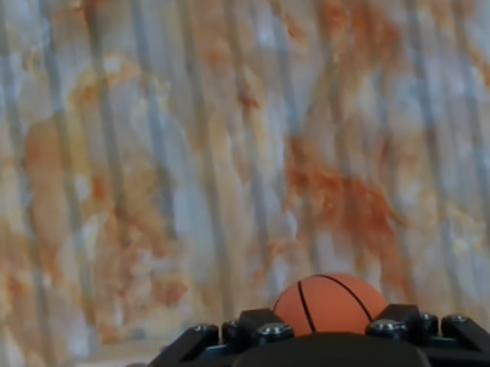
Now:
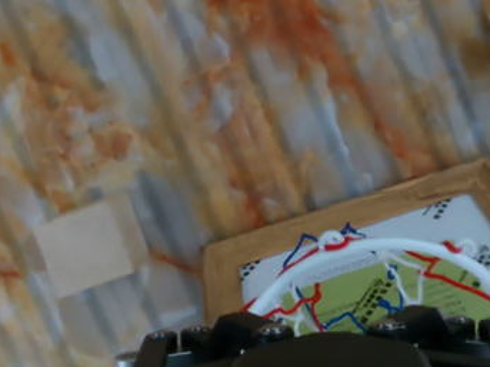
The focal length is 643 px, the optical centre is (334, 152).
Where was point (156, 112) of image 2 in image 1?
[217, 270]
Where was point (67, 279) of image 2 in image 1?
out of view
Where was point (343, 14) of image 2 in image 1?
[411, 221]
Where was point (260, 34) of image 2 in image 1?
[329, 221]
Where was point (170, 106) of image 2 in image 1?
[231, 268]
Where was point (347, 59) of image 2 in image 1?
[406, 263]
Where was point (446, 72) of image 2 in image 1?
out of view
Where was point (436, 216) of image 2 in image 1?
out of view
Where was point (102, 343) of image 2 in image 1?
out of view
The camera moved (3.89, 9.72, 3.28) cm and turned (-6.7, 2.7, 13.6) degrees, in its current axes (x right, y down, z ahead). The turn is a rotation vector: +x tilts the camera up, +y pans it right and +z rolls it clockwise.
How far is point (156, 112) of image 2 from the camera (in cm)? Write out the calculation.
In image 1: (217, 270)
Lens distortion: small
Corrected for the turn = (217, 270) rotated by (6.7, -2.7, -13.6) degrees = (210, 222)
Disparity in y = 222 − 112 = 110 px
Pixels from centre = 222 − 152 = 70 px
Depth = (focal length × move down − pixels from centre × move ahead) ÷ disparity = (643 × 9.72 − 70 × 3.28) ÷ 110 = (6249.96 − 229.6) ÷ 110 = 6020.36 ÷ 110 = 54.7 cm
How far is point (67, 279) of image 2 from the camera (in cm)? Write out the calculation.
In image 1: out of view, so can't triangulate
Depth ≈ 48.9 cm
